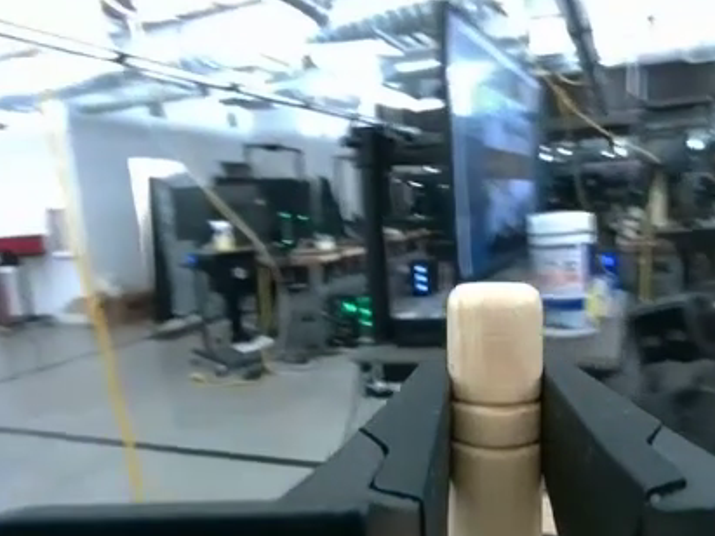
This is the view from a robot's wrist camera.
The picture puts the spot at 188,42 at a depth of 16.6 ft.
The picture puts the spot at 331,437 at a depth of 10.3 ft.
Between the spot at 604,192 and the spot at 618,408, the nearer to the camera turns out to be the spot at 618,408.
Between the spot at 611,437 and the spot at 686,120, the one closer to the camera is the spot at 611,437.
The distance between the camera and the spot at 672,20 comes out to 12.1 ft.
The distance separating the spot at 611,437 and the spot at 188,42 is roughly 18.2 ft.
